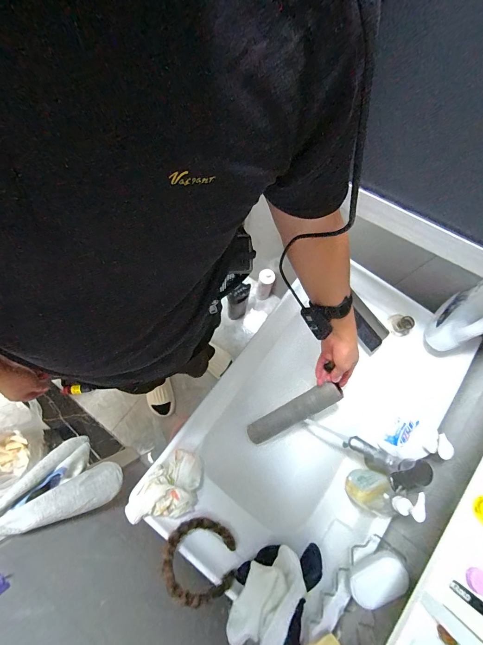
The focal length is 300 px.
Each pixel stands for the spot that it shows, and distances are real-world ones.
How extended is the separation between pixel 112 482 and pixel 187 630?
37.4 centimetres

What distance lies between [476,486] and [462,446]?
0.835ft

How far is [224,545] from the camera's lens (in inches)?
25.40

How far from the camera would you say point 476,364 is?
2.295ft

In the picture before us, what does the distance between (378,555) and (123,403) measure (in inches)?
48.42

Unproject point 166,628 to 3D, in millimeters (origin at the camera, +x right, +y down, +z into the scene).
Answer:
(-161, 659, 636)

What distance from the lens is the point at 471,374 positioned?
2.285 feet

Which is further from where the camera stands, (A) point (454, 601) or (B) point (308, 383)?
(B) point (308, 383)

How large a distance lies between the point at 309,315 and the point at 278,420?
1.090 ft

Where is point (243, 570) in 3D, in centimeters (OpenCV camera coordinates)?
(0.3, 51.2, 61.1)

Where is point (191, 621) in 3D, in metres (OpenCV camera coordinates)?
(-0.117, 0.700, 0.693)

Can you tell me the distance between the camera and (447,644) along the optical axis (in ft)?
1.063

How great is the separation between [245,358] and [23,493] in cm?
56.3

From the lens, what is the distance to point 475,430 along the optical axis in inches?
23.78

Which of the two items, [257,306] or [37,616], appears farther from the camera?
[257,306]

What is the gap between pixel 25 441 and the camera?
1.187m

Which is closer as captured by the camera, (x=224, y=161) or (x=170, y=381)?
(x=224, y=161)

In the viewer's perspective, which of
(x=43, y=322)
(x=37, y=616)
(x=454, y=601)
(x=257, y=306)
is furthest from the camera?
(x=257, y=306)

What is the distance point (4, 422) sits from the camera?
116.8 centimetres

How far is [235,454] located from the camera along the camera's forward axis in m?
0.745

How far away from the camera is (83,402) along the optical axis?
1.406 metres

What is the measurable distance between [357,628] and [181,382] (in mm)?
1080

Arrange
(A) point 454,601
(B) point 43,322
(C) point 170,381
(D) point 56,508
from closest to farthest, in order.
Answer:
(B) point 43,322, (A) point 454,601, (D) point 56,508, (C) point 170,381
